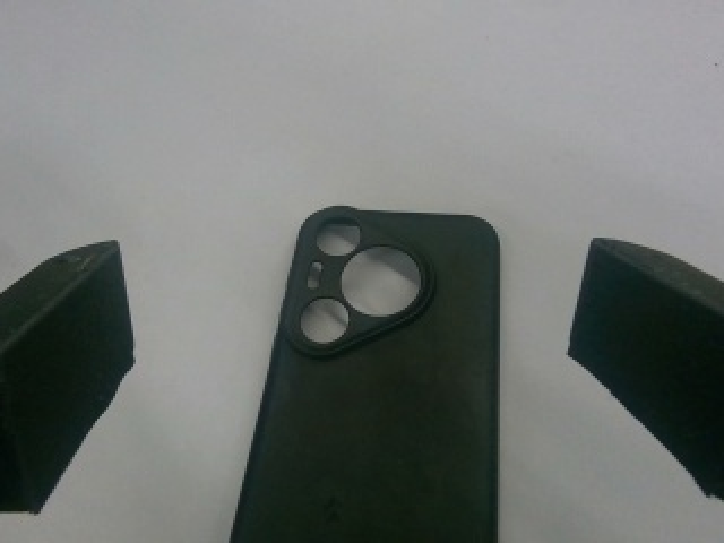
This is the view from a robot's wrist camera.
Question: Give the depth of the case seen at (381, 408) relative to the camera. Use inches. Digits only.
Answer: 6.3

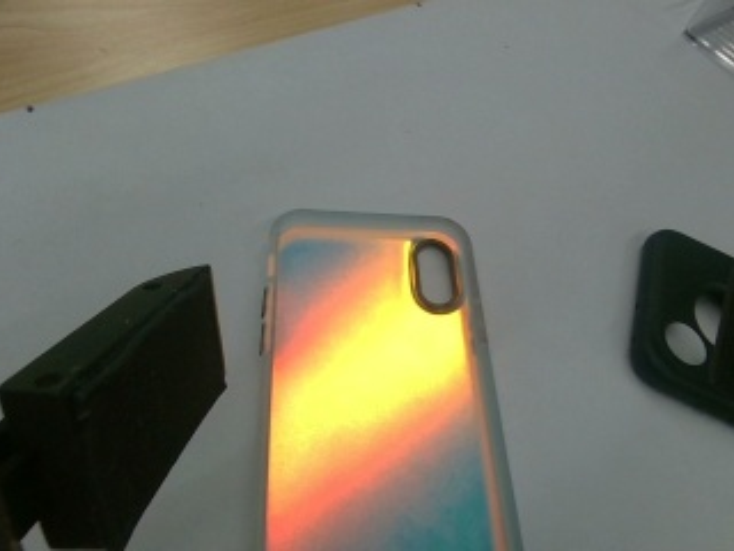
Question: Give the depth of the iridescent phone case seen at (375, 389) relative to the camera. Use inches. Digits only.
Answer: 6.5

